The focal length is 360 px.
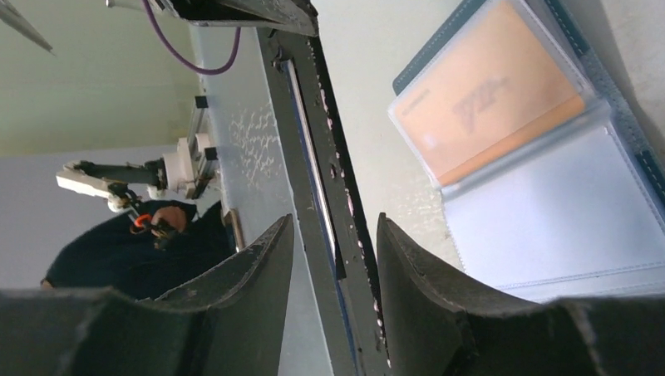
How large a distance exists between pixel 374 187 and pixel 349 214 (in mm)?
48

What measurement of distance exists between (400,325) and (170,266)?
1.06 m

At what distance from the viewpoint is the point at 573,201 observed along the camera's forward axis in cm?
14.0

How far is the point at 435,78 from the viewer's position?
185 mm

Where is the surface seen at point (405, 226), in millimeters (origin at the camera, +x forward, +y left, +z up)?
(254, -52, -27)

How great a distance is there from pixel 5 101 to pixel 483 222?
1.81m

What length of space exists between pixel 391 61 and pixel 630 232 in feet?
0.55

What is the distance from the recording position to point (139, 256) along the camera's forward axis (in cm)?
102.8

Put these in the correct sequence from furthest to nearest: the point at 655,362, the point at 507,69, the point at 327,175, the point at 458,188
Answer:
the point at 327,175 > the point at 458,188 > the point at 507,69 > the point at 655,362

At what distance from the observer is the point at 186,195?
106.3cm

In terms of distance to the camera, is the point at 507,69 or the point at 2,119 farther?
the point at 2,119

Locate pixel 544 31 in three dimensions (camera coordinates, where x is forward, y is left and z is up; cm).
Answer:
(13.9, -8.4, 6.2)

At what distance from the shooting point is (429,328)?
0.216 ft

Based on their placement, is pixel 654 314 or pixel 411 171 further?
pixel 411 171

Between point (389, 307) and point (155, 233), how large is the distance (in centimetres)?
107.1

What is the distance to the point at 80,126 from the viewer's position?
1.63m

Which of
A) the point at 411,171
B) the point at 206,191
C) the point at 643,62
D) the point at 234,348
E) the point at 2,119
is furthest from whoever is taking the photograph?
the point at 2,119

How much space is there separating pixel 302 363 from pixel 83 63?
4.672ft

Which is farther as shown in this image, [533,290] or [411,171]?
[411,171]

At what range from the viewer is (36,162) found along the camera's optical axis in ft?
5.49

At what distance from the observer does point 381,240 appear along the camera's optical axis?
0.13 metres

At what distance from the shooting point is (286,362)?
550 millimetres

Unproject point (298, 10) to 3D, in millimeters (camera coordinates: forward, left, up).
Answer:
(158, 15, 79)
